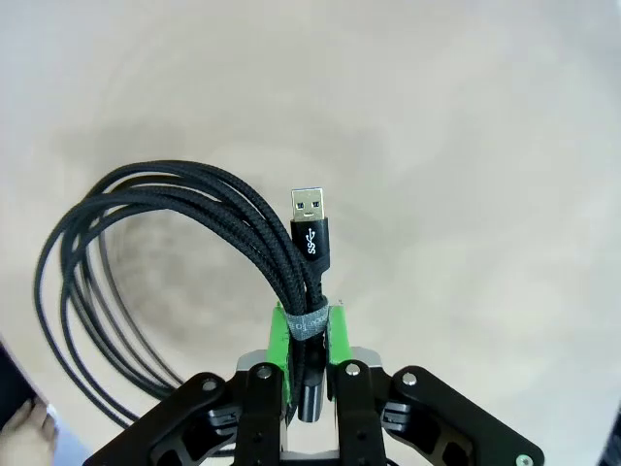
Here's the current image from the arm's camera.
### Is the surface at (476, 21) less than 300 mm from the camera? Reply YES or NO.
YES

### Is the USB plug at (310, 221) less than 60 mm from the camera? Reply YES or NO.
NO

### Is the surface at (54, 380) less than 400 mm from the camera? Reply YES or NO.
YES

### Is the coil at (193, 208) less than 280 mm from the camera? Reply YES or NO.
YES

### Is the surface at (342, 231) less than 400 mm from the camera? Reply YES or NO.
YES

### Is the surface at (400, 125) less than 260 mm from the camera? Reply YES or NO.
YES

